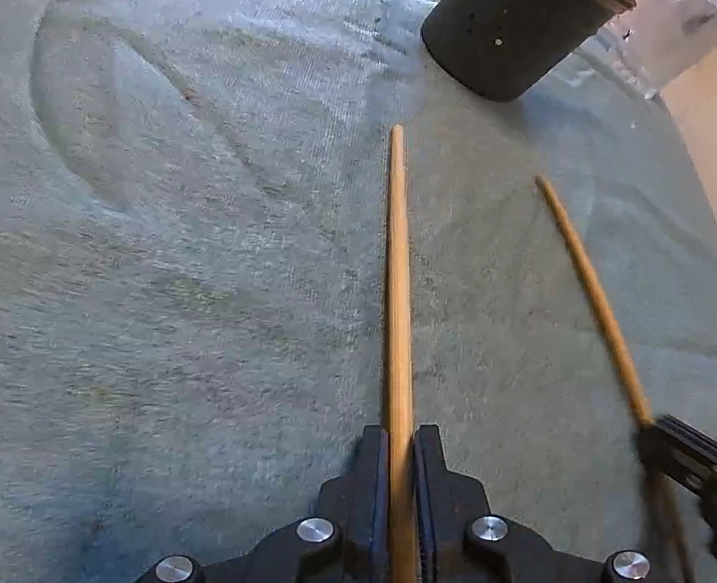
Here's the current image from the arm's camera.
Input: Can you tell me whether the point at column 463, row 282 or the point at column 108, row 389 is closer to the camera?
Output: The point at column 108, row 389 is closer.
Input: Can you tell me whether the point at column 446, row 358 or the point at column 490, row 140 is closer to the camera?
Output: The point at column 446, row 358 is closer.
Input: Please estimate how far the point at column 463, row 282 lies from the point at column 446, row 358. Measure in cm.
Output: They're about 3.2 cm apart.
Input: how far is the point at column 490, row 140 from the point at column 108, row 389 in real life
Measure in cm.
Output: Roughly 19.7 cm.
